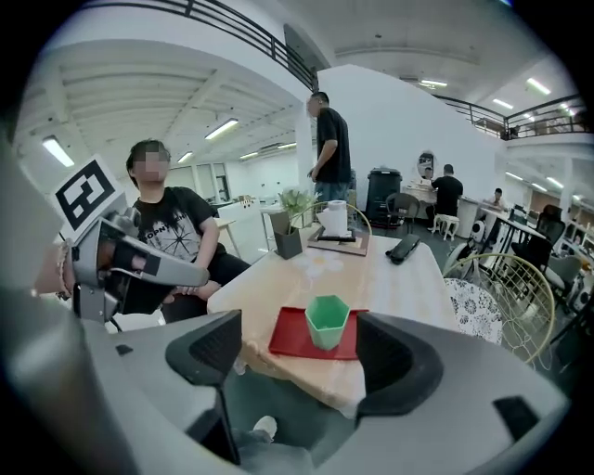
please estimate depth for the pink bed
I can't spot any pink bed.
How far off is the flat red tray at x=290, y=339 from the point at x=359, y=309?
0.17 metres or so.
